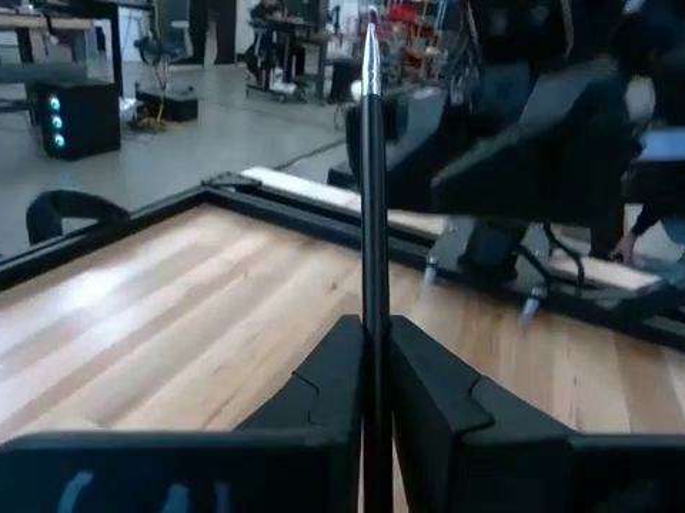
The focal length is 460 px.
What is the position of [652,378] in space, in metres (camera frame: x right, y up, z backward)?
(0.271, -0.107, -0.403)

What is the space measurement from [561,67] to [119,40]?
3952mm

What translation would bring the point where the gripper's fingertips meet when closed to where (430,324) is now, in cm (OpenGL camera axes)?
(7.2, -4.3, -32.0)

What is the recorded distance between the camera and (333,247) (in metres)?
0.543

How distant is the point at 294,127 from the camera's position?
405.3 centimetres

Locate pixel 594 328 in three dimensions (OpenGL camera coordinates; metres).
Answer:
(0.252, -0.072, -0.463)

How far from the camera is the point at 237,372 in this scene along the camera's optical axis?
1.104 feet

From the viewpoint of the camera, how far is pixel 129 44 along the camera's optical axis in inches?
145.35

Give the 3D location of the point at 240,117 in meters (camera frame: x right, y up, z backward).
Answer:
(-0.925, 1.257, -4.182)

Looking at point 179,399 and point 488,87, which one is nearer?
point 488,87

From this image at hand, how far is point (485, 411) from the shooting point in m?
0.064

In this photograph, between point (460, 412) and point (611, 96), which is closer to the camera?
point (460, 412)

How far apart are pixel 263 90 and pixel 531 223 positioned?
5.162 metres

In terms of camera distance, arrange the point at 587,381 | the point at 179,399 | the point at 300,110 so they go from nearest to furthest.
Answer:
the point at 179,399 < the point at 587,381 < the point at 300,110

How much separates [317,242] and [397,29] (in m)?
4.520

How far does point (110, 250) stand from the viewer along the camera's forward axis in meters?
0.463

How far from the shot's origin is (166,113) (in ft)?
12.249

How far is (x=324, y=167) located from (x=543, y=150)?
3102mm

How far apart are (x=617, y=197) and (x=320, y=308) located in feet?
0.966

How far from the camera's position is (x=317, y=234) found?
55.6 centimetres

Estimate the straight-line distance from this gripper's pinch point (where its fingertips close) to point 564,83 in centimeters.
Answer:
12.4

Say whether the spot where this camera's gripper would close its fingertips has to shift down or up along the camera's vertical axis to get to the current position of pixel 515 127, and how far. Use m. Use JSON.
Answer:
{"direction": "up", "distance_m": 0.066}

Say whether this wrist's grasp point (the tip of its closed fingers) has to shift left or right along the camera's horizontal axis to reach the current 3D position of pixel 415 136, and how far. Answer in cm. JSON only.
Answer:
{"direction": "right", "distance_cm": 2.2}

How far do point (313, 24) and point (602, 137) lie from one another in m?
4.948

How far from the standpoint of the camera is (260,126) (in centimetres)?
399.4

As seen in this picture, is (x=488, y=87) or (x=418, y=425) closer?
(x=418, y=425)

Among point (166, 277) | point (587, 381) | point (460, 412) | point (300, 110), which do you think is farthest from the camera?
point (300, 110)
